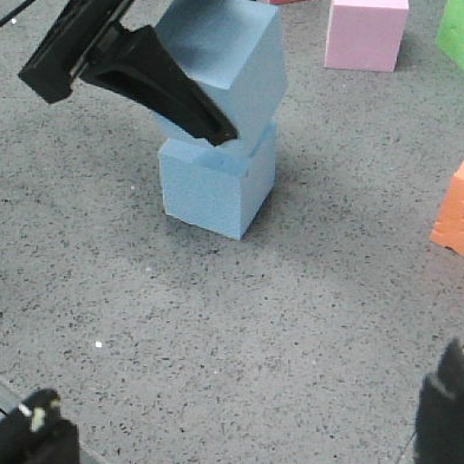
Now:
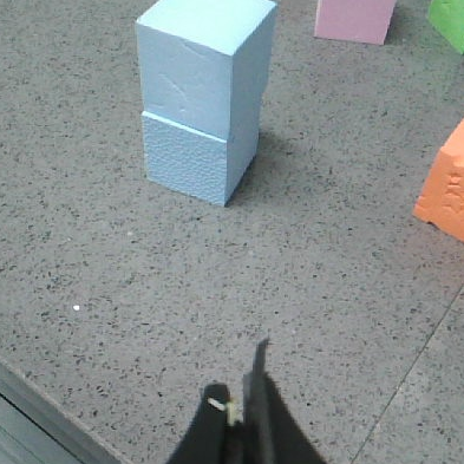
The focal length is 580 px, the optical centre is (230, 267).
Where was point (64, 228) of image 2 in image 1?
[85, 266]
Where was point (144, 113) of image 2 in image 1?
[160, 151]
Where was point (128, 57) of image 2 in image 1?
hidden
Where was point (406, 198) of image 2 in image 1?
[423, 224]
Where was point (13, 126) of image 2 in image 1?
[34, 168]
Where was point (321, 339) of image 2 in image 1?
[342, 369]
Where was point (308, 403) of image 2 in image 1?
[332, 435]
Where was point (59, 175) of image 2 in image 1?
[79, 214]
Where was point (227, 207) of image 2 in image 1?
[244, 239]
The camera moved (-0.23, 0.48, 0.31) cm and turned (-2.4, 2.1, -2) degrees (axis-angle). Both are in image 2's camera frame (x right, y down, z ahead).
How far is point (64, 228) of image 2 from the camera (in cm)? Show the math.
Match in image 1: (85, 266)
Lens distortion: small
Corrected for the turn = (85, 266) rotated by (2.4, -2.1, 2) degrees = (63, 236)
Disparity in y = 236 - 228 = 8 px, too small to triangulate
Estimated depth ≈ 38.2 cm
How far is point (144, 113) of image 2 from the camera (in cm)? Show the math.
Match in image 1: (160, 151)
Lens distortion: small
Corrected for the turn = (160, 151) rotated by (2.4, -2.1, 2) degrees = (142, 122)
Disparity in y = 122 - 113 = 9 px, too small to triangulate
Estimated depth ≈ 36.7 cm
